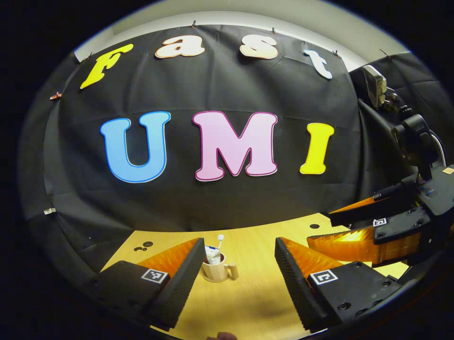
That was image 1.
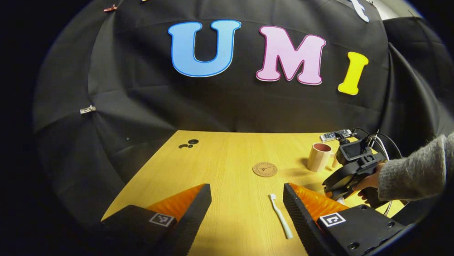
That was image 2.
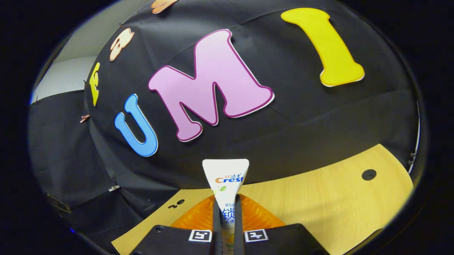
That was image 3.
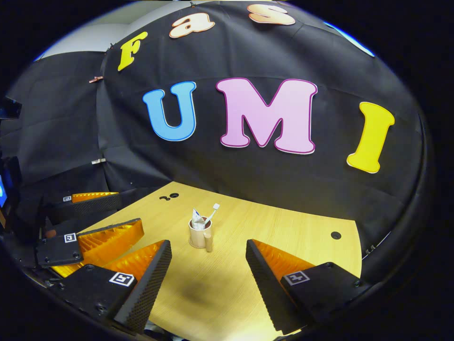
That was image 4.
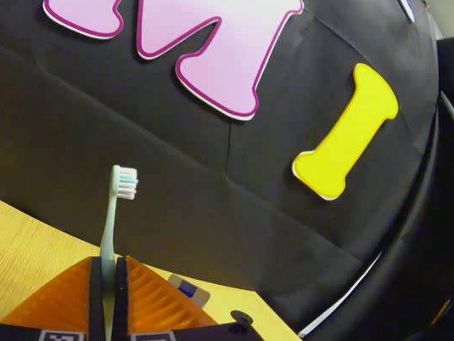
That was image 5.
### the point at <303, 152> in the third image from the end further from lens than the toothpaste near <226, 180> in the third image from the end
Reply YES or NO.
YES

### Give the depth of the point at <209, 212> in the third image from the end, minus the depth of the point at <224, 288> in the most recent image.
-45.7 centimetres

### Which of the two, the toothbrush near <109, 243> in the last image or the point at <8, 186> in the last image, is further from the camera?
The point at <8, 186> in the last image

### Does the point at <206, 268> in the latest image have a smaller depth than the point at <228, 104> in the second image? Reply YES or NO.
YES

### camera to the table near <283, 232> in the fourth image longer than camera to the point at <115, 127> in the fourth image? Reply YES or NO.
NO

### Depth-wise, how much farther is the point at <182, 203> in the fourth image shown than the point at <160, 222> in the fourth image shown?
Roughly 10.9 centimetres

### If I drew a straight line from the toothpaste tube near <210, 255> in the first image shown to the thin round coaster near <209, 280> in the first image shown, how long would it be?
Roughly 14.7 centimetres

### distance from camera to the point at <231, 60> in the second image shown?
Roughly 57.4 centimetres

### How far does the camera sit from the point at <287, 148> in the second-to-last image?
Roughly 41.0 centimetres

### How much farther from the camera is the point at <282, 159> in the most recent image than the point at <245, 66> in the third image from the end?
15.8 centimetres

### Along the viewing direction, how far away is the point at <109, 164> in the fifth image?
Roughly 36.9 centimetres

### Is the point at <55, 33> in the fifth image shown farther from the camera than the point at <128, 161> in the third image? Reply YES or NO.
NO

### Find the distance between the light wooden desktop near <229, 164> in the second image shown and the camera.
Roughly 54.0 centimetres

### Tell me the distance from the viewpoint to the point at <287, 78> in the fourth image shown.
Roughly 31.0 centimetres

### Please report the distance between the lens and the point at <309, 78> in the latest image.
Roughly 45.2 centimetres

